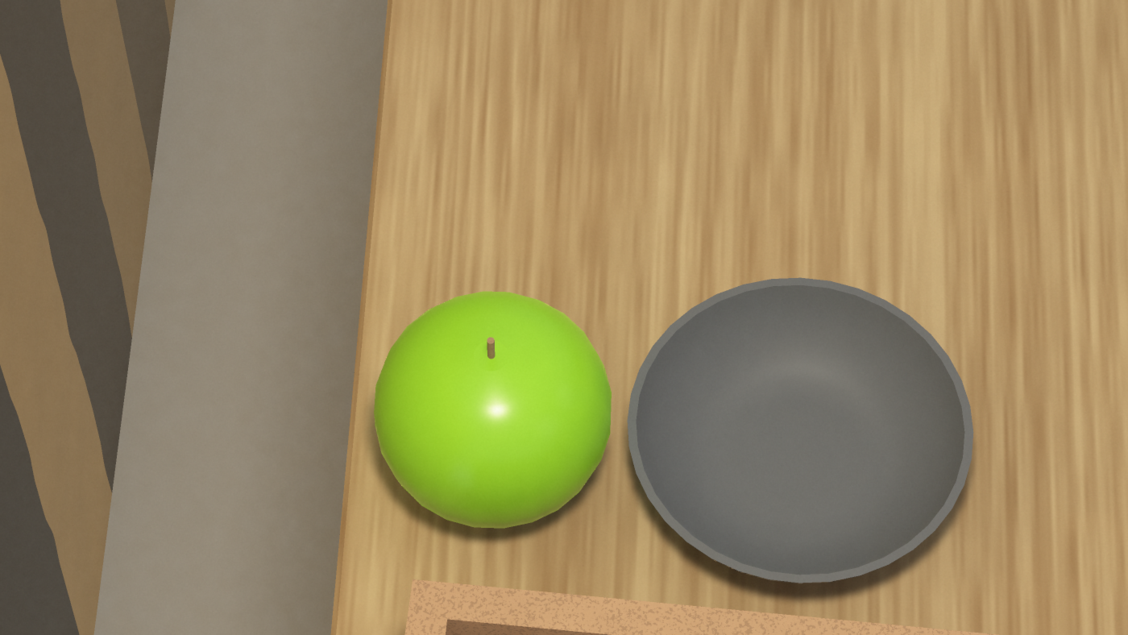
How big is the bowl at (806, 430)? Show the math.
Real span ≈ 11.8 cm
Edge pixels: (628, 430), (972, 430)
Span in the image = 972 - 628 = 344 px
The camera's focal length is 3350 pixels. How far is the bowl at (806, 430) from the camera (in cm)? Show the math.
Depth = focal length · real span / span in the image = 3350 · 11.8 / 344 = 114.9 cm
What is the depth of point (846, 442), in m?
1.168
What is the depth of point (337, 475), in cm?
194.4
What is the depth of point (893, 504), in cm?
115.3
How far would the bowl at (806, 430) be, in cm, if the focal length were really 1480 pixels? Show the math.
Depth = focal length · real span / span in the image = 1480 · 11.8 / 344 = 50.8 cm
